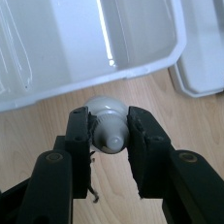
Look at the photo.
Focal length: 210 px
distance to the surface at [70, 79] minus distance to the small white bulb near [108, 124] ... 18 centimetres
sensor-to-surface at [151, 149] distance ... 8 centimetres
3D dist the small white bulb near [108, 124] to the surface at [124, 48] ... 21 centimetres
estimated 3D distance, the surface at [50, 74] to the surface at [70, 79] ... 3 centimetres
farther from lens, the surface at [50, 74] or the surface at [79, 144] ... the surface at [50, 74]
Euclidean the surface at [151, 149]–the surface at [130, 87] ... 22 centimetres
the surface at [124, 48] camera depth ... 28 centimetres
the surface at [130, 87] camera depth ... 29 centimetres
